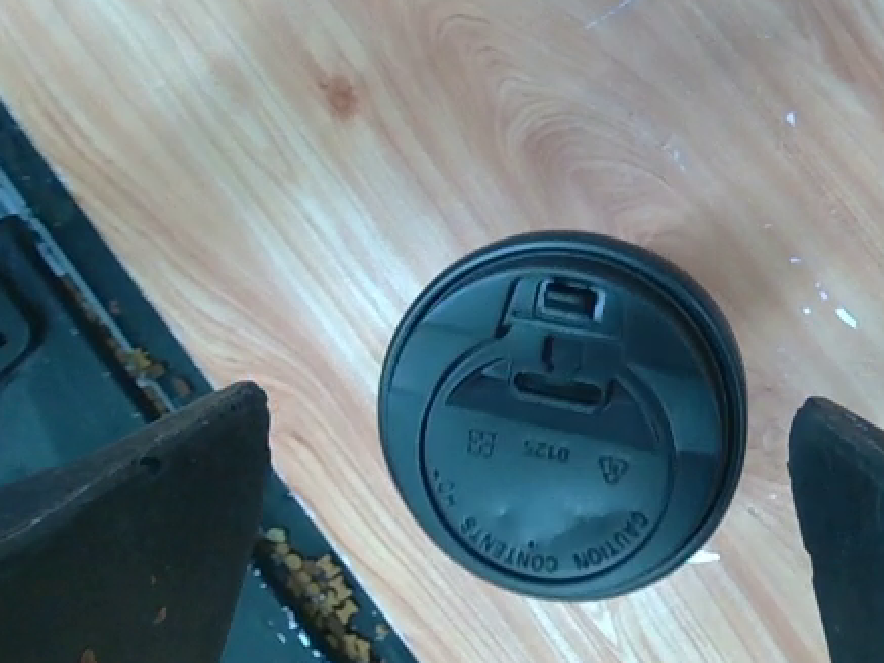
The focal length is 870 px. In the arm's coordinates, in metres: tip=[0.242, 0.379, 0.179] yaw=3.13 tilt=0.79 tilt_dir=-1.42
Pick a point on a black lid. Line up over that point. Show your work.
Black lid: pixel (561, 381)
Going straight down, the gripper lands at: (568, 362)
Error right in the image: about -0.002 m
Error up in the image: about -0.005 m
Image right, in the arm's axes = (cos(yaw), sin(yaw)) = (cos(3.13), sin(3.13)) = (-1.000, 0.012)
Image up, in the arm's axes = (-sin(yaw), cos(yaw)) = (-0.012, -1.000)
Move = error right * image right + error up * image up = -0.002 * (-1.000, 0.012) + (-0.005) * (-0.012, -1.000) = (0.002, 0.005) m
Target = tip + move = (0.242, 0.379) + (0.002, 0.005) = (0.244, 0.384) m
Length of the move = sqrt(0.002^2 + 0.005^2) = 0.005 m
Lined up to begin with (within 0.02 m)? 0.005 < 0.02, so yes
